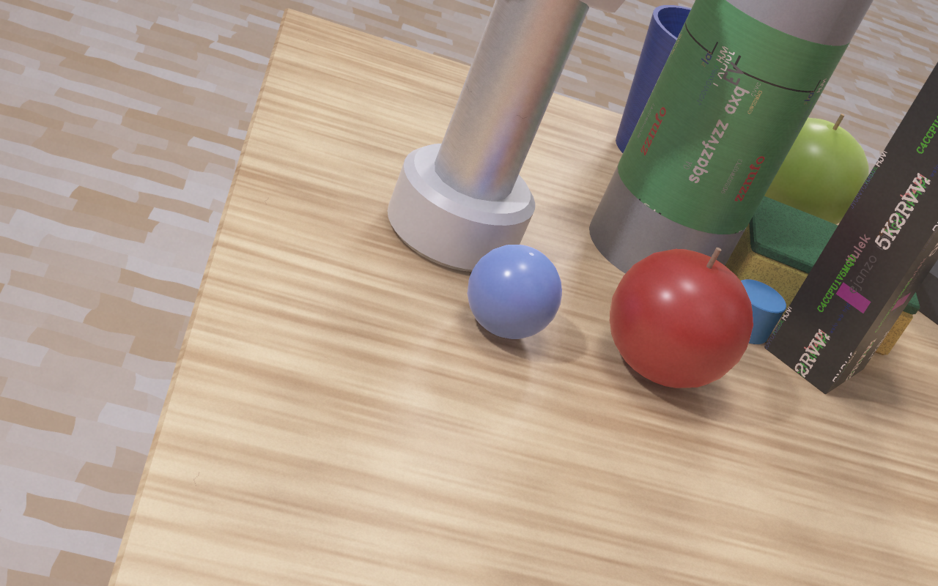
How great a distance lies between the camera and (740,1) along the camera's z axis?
1.853 feet

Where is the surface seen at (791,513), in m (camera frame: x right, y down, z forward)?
(0.139, 0.095, 0.526)

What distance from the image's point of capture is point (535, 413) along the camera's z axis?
0.521 m

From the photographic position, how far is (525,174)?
69.6cm

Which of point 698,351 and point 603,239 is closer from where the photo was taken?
point 698,351

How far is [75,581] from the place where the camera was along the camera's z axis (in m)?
1.310

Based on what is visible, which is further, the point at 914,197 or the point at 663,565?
the point at 914,197

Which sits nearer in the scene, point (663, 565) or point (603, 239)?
point (663, 565)

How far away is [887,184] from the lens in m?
0.567

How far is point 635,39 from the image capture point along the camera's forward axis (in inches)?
128.77

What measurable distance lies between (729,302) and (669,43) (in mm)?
227

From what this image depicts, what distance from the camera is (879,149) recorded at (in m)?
3.226

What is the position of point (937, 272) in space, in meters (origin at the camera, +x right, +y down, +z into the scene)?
(0.276, -0.012, 0.718)

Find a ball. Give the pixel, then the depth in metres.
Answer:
[514, 291], 0.530 metres

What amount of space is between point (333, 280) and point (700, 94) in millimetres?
199

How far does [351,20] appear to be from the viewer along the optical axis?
2.741 m

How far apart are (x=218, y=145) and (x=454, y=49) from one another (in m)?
0.851

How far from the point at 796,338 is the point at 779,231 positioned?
7.4cm
